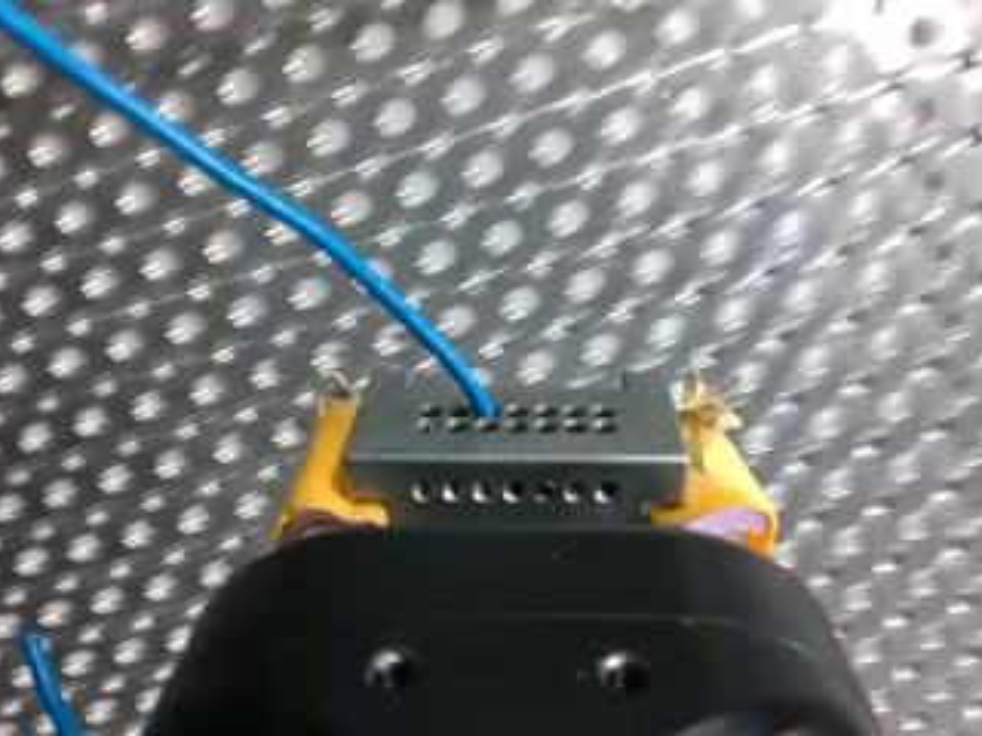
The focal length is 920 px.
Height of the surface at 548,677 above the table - 20.1 cm
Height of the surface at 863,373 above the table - 0.0 cm
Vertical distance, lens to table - 26.4 cm
